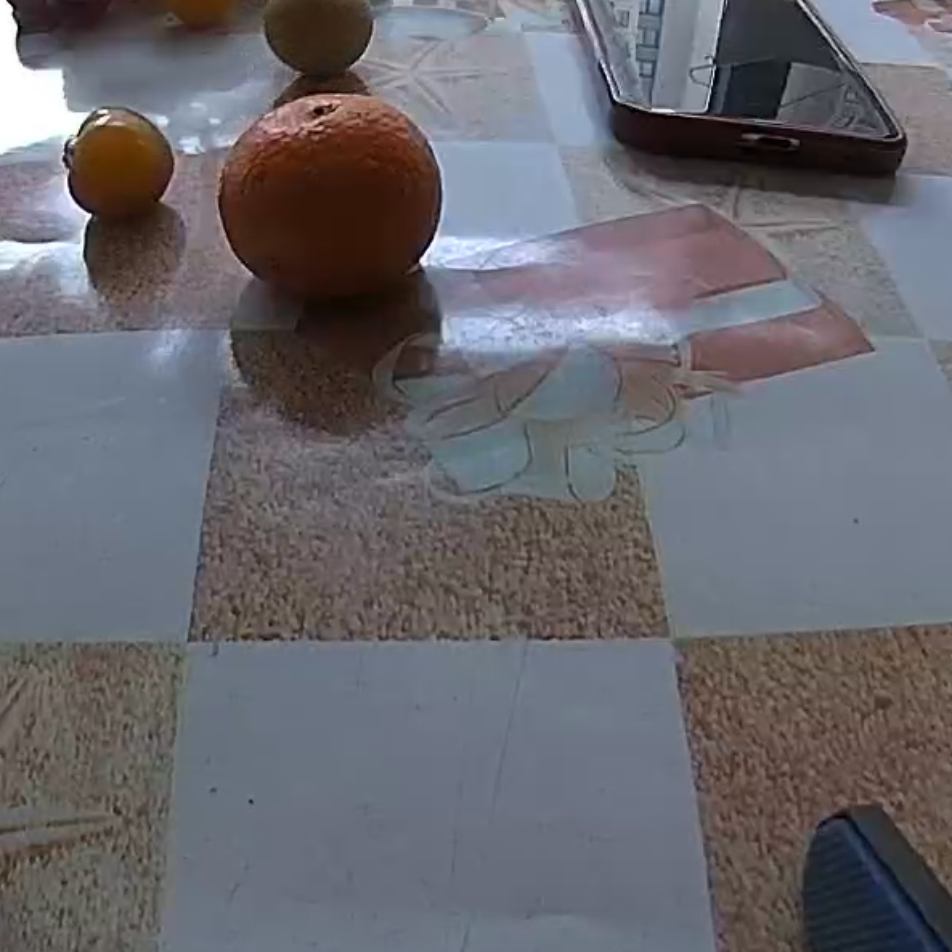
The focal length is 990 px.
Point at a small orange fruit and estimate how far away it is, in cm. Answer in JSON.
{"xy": [331, 196], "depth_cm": 15.5}
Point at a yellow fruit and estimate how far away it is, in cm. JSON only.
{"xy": [117, 159], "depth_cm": 17.8}
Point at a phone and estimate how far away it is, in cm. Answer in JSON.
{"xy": [715, 58], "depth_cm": 21.9}
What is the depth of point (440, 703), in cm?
12.6
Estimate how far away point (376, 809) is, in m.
0.117
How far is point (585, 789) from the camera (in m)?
0.119
